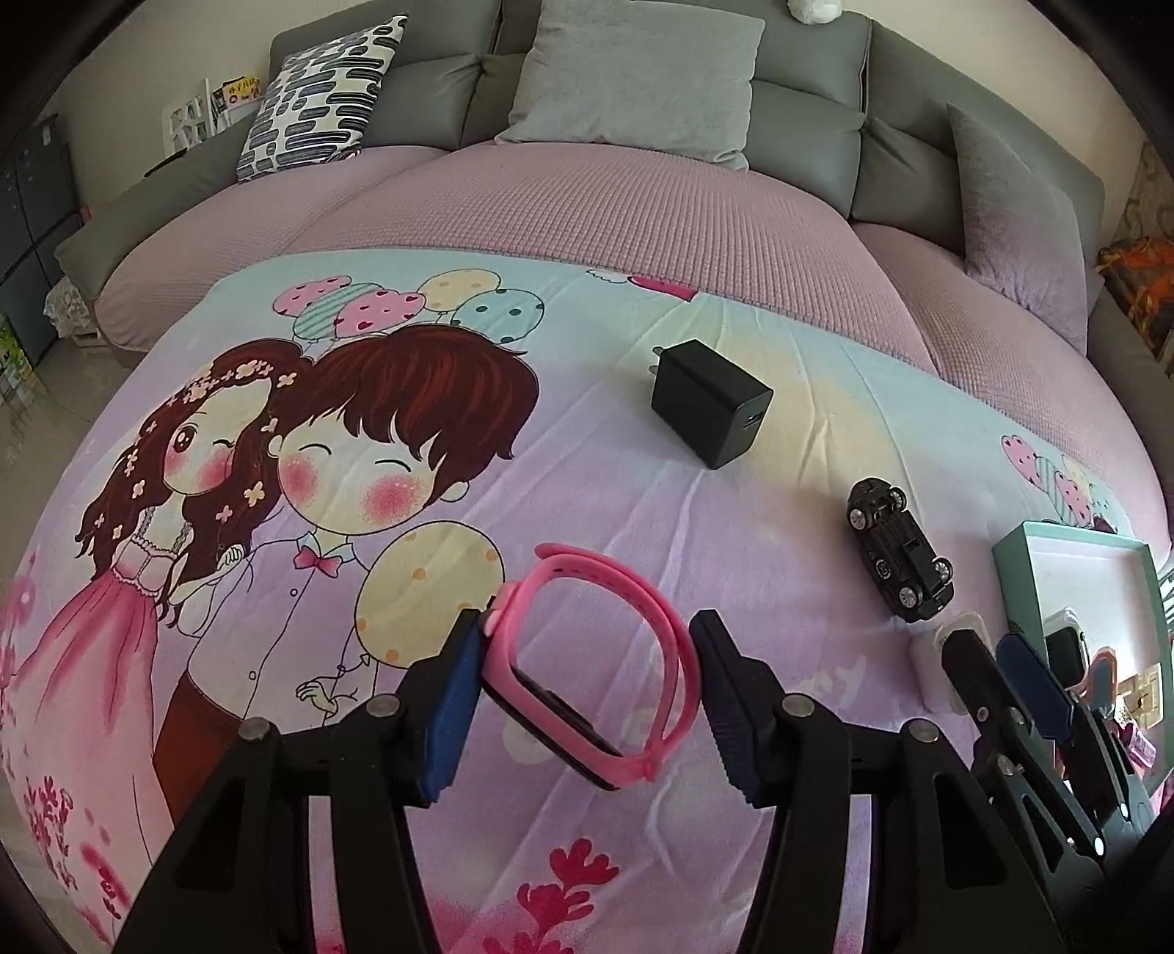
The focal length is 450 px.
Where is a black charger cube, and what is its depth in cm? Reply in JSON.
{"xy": [715, 405], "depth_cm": 19.1}
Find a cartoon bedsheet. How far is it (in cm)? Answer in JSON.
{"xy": [356, 442], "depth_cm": 20.4}
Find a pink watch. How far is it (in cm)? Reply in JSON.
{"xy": [536, 707], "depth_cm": 9.9}
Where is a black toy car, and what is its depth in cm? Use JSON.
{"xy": [910, 577], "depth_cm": 16.2}
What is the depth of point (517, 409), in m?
0.222
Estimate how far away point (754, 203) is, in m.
0.442
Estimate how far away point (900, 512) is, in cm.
18.2
